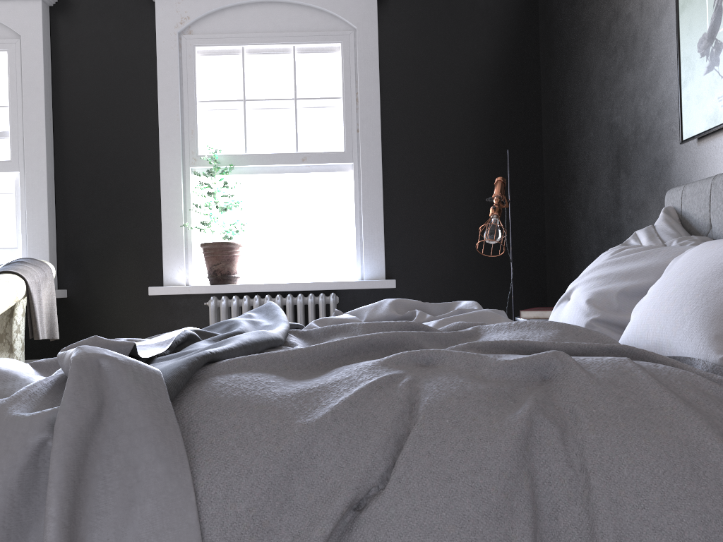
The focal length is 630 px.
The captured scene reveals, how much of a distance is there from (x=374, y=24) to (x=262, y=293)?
8.01 feet

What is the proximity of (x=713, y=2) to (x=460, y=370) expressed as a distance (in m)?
2.35

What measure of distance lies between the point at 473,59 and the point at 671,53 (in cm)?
236

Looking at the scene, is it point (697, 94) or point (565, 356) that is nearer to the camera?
point (565, 356)

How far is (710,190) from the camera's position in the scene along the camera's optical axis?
8.59 feet

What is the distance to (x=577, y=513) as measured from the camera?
46.0 inches

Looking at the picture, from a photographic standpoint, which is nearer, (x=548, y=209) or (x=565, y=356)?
(x=565, y=356)

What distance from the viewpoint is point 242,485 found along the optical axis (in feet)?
3.79

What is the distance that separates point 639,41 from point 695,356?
8.62 ft

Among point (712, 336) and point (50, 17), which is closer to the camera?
point (712, 336)

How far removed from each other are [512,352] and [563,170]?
354 cm

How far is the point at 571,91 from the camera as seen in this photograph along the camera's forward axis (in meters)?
4.65

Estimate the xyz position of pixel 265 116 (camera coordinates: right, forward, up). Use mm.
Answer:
(-803, 5254, 1400)

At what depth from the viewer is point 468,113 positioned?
5364mm

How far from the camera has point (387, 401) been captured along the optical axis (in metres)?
1.32

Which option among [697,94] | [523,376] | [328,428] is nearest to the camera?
[328,428]

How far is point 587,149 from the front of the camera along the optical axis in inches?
172

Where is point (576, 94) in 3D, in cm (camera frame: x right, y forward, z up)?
(156, 455, 137)

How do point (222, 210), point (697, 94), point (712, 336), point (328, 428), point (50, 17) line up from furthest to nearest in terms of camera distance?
point (50, 17)
point (222, 210)
point (697, 94)
point (712, 336)
point (328, 428)

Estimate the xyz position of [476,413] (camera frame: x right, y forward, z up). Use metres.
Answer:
(0.24, 1.28, -0.27)

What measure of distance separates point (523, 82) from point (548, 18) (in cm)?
53

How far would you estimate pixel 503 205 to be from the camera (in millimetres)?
4186

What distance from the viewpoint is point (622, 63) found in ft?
12.4
